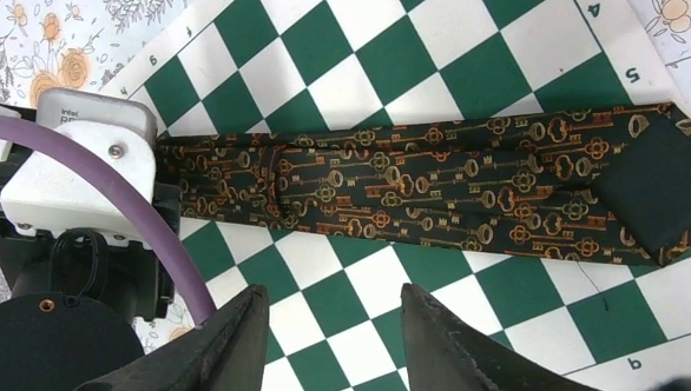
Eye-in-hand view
I need to know which is nearer the camera, pixel (168, 37) or pixel (455, 106). pixel (455, 106)
Check whether the distance from the camera to pixel (554, 179) is below 10 cm. (Y/N) N.
Does the camera see pixel (360, 355) at a greater distance than pixel (517, 28)? (Y/N) Y.
Depth reading at pixel (383, 97) in centimeters? Number only. 30.5
How far is pixel (280, 270) from where the picture was taken in centimeters? Number only. 34.8
What is the true 3D distance from pixel (383, 97) to pixel (280, 270) in centimeters? Number only. 13.5
